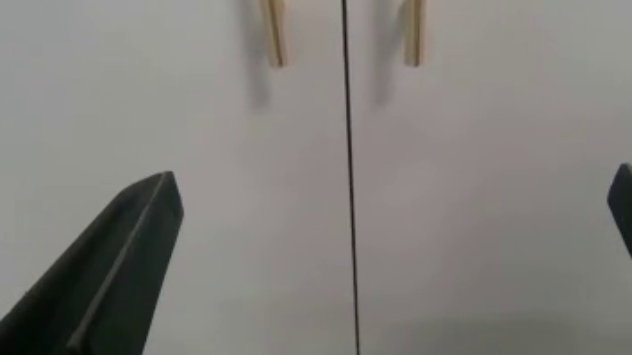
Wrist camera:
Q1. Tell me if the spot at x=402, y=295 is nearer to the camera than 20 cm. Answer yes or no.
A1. No.

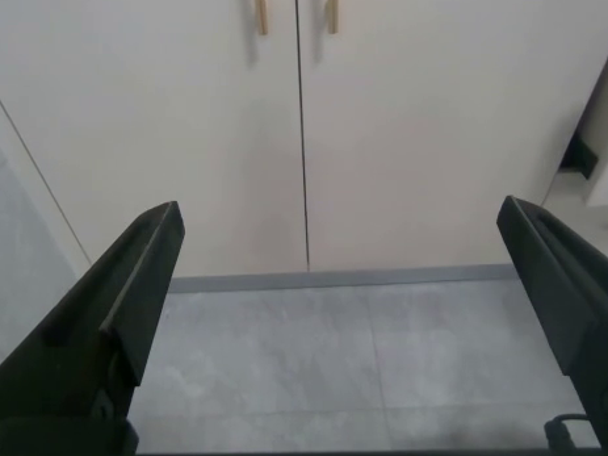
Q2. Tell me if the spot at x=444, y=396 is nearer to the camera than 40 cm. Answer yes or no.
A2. No.

